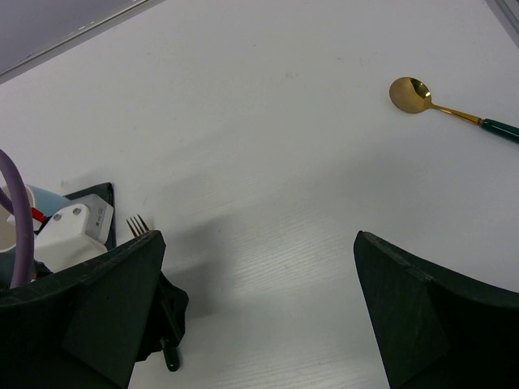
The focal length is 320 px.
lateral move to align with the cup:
left 246 mm
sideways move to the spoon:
right 169 mm
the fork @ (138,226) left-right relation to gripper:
left
